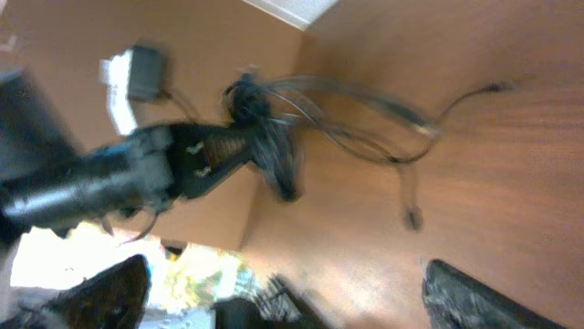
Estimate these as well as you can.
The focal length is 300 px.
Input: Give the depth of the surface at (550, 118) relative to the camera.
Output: 26.3 centimetres
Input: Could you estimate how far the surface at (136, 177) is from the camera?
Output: 22.8 centimetres
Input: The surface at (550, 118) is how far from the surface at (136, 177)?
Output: 35.8 centimetres
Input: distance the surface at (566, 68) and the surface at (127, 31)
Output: 94.1 centimetres
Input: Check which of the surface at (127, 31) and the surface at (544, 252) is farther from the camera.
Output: the surface at (127, 31)
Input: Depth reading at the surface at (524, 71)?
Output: 29.6 centimetres
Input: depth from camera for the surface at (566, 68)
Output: 26.4 centimetres
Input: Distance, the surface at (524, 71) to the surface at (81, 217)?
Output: 43.0 centimetres
